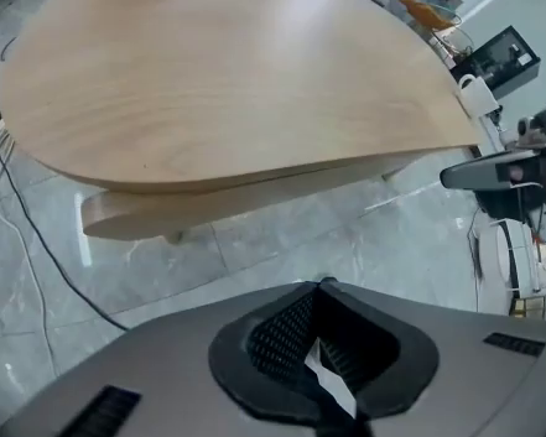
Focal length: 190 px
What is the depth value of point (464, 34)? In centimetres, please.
The camera is 86.9 centimetres from point (464, 34).
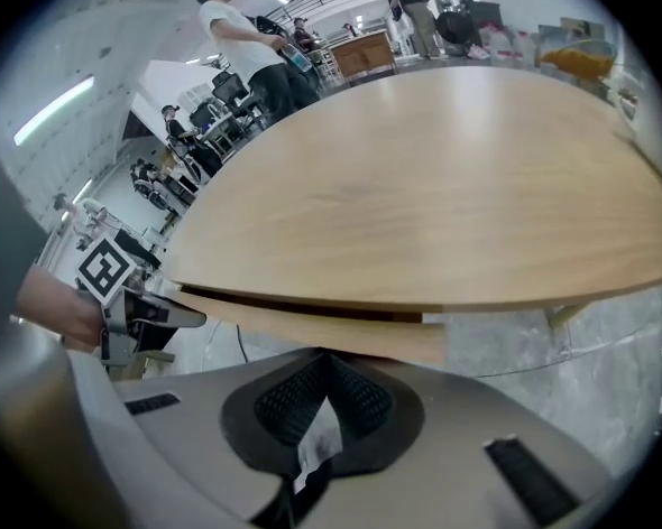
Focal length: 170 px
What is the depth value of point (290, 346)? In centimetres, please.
The camera is 58.9 centimetres from point (290, 346).
